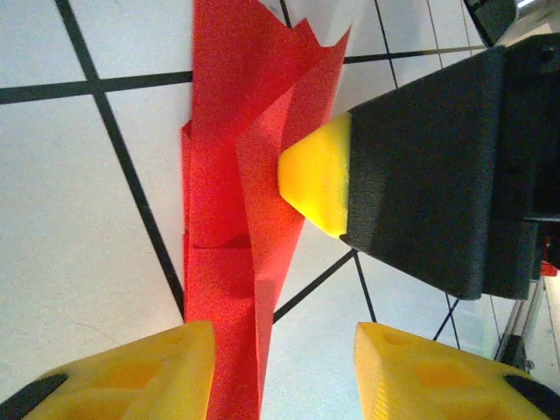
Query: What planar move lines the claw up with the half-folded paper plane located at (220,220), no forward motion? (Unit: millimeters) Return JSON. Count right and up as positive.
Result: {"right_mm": -23, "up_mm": 13}
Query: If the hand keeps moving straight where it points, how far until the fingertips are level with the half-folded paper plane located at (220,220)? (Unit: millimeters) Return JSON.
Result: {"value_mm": 45}
